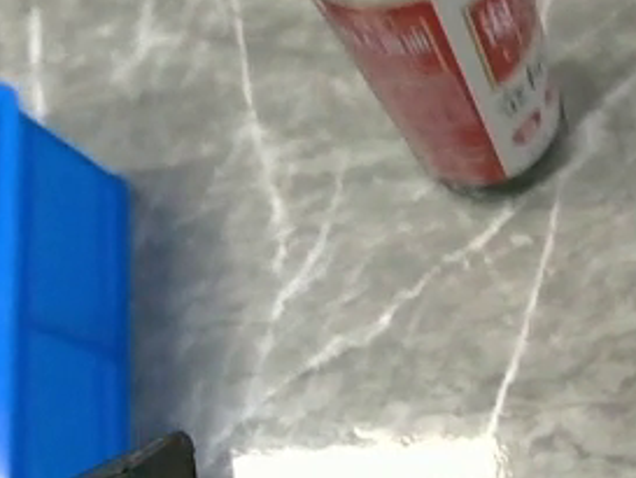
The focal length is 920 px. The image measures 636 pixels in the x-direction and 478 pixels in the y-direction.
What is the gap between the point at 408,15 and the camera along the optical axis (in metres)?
0.256

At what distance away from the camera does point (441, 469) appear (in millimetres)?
358

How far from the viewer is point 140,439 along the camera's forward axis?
1.345ft

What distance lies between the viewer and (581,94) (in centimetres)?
38.7

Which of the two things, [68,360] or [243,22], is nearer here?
[68,360]

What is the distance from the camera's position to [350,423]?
0.378 metres

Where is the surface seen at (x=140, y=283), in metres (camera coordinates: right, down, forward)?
(-0.078, 0.021, 0.435)

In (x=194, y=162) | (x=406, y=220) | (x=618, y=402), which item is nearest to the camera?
(x=618, y=402)

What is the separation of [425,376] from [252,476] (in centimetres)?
8.4

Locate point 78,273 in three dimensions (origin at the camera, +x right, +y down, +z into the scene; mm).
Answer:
(-96, 16, 397)

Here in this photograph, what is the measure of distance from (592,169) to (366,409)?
13.7 cm

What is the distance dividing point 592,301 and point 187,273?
18.2 cm

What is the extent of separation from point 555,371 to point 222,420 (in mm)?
144

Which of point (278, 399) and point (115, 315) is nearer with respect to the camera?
point (278, 399)

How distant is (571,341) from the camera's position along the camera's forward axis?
0.355 metres

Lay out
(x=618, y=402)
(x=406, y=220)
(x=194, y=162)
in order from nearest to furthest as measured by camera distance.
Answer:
(x=618, y=402)
(x=406, y=220)
(x=194, y=162)

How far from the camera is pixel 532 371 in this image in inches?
14.06

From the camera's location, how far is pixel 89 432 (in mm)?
380

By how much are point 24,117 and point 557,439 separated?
0.784ft

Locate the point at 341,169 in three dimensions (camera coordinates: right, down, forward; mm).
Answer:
(11, -30, 417)

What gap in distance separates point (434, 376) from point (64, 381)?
0.473ft

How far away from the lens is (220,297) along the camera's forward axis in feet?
1.374
